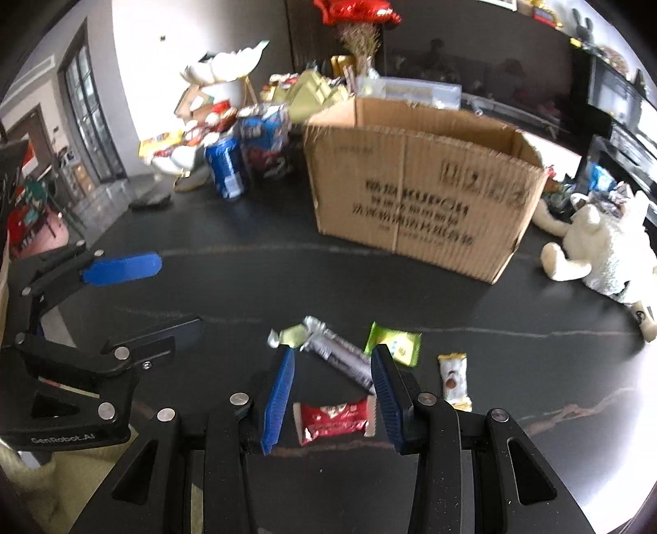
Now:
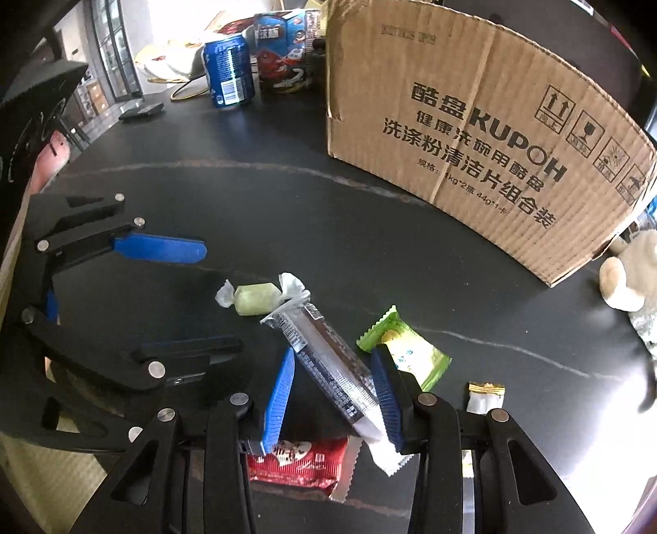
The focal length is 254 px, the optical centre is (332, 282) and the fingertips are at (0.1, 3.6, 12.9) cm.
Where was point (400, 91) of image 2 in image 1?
[358, 186]
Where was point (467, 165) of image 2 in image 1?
[408, 222]
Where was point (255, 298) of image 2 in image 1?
[294, 336]
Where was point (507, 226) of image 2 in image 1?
[446, 252]
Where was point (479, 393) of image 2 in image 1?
[446, 359]
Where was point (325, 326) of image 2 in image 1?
[338, 340]
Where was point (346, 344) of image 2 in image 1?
[354, 346]
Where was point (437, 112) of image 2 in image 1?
[382, 195]
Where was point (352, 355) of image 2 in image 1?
[359, 351]
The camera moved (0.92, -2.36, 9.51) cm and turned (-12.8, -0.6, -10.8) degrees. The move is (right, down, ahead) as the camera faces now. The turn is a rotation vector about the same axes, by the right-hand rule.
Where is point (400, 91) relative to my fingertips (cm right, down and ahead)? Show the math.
Match in image 1: (358, 186)
Lens distortion: too large to triangulate
Depth ≈ 11.9 cm
Right of the camera ≈ 4.2 cm
Down from the camera ≈ -11.8 cm
From the fingertips = (right, down, depth) - fingertips = (4.2, -11.8, 11.9) - (0.1, 3.6, 12.9) = (4.1, -15.4, -1.0) cm
Would closing now pinch that exact spot? no
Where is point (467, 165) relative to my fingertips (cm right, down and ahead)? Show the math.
Match in image 1: (408, 222)
Lens distortion: too large to triangulate
Depth ≈ 13.3 cm
Right of the camera ≈ 8.6 cm
Down from the camera ≈ -7.5 cm
From the fingertips = (right, down, depth) - fingertips = (8.6, -7.5, 13.3) - (0.1, 3.6, 12.9) = (8.5, -11.1, 0.4) cm
Would closing now pinch that exact spot? no
